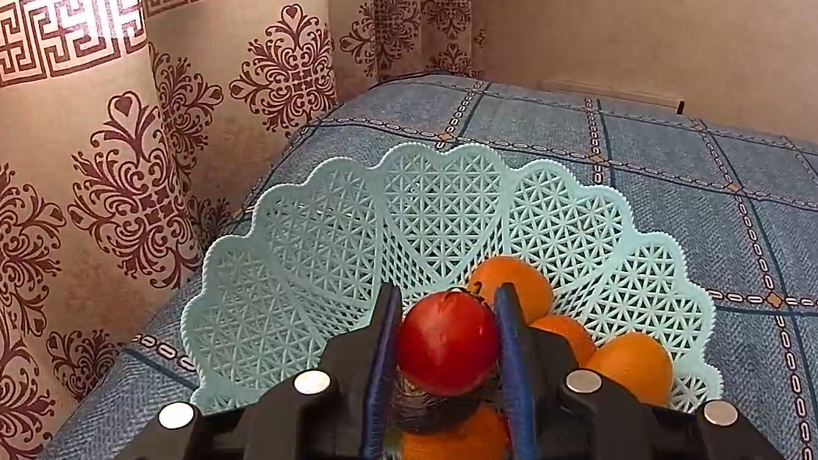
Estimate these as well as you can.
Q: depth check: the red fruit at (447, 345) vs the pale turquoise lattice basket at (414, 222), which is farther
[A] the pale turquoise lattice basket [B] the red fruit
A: A
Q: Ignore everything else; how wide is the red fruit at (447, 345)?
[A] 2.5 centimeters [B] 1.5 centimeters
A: A
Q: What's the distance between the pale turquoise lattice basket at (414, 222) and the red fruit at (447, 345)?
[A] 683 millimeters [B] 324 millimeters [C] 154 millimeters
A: C
